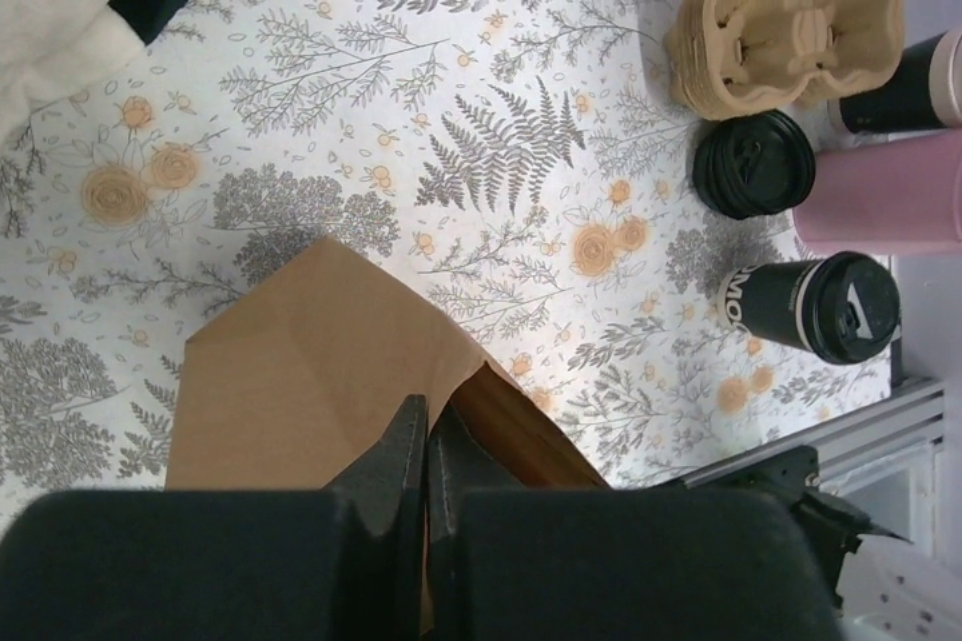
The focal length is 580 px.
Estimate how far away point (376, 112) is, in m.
0.419
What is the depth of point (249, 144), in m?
0.394
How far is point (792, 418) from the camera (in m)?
0.604
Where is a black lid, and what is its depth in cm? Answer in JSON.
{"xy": [855, 297], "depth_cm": 44.3}
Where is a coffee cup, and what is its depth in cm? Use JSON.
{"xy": [817, 306], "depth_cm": 44.3}
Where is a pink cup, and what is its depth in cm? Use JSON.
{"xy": [895, 203], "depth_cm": 48.2}
